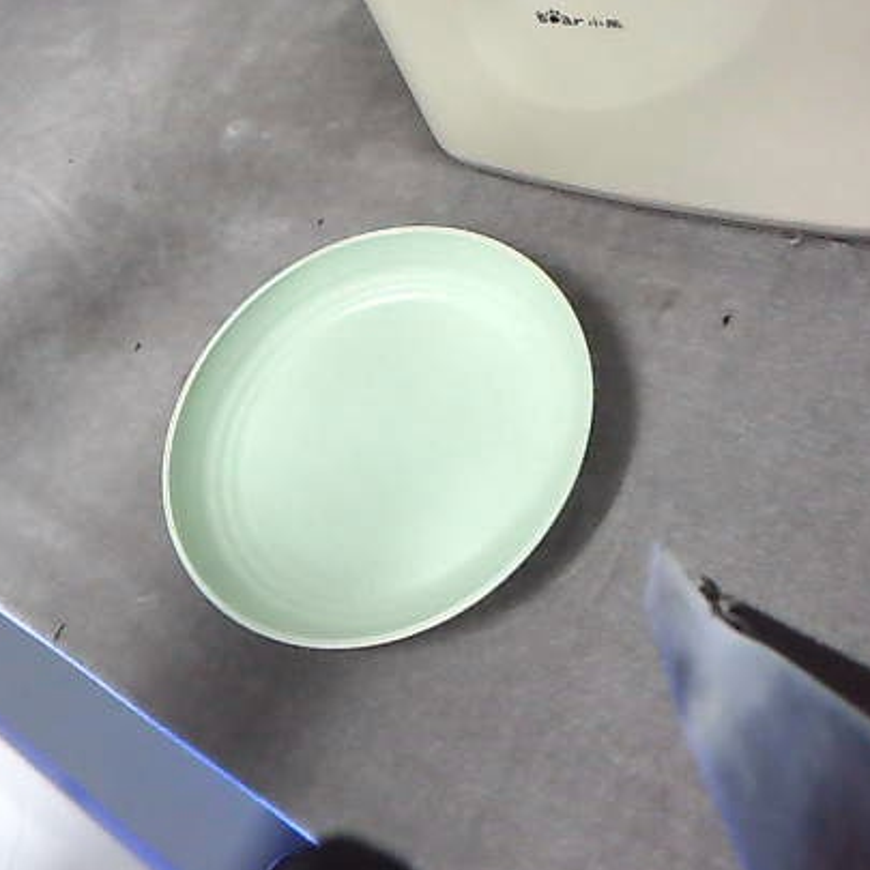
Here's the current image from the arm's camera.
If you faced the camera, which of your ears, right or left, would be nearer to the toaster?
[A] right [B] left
B
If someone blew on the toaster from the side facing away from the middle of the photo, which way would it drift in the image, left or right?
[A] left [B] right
A
